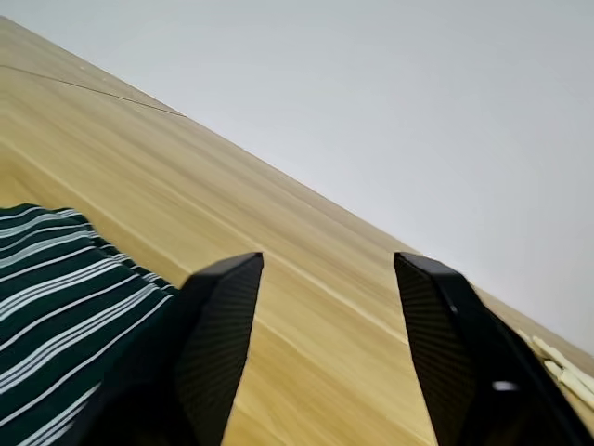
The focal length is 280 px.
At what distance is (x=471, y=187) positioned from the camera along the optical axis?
1.880 ft

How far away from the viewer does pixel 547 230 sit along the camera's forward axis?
0.557 meters

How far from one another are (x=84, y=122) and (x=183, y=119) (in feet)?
0.902

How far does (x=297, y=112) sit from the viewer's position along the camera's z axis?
0.623 metres

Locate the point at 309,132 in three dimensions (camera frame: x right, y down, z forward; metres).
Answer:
(0.016, -0.237, 0.631)

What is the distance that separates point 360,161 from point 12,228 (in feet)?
1.843

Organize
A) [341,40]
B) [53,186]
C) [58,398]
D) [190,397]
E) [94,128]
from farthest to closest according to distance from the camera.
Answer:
1. [341,40]
2. [94,128]
3. [53,186]
4. [58,398]
5. [190,397]

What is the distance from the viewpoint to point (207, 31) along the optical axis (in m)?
0.607

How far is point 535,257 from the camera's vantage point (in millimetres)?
576

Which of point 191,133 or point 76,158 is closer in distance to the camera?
point 76,158

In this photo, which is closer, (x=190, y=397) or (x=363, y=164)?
(x=190, y=397)

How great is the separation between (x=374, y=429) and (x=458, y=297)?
0.675ft

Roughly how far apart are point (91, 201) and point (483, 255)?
0.687m

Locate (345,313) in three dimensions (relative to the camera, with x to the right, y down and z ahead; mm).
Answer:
(51, 87, 328)

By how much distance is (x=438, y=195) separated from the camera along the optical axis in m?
0.597

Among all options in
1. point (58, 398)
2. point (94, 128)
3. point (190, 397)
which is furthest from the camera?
point (94, 128)

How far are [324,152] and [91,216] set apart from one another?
0.477 m

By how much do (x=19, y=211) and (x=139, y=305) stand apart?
0.443ft

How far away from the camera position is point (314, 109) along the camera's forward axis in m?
0.611

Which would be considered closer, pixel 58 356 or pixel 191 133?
pixel 58 356

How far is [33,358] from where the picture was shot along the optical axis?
0.501 ft

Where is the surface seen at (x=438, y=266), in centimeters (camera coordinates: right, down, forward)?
(3.8, 0.8, 7.9)

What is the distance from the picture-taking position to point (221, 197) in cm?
42.4
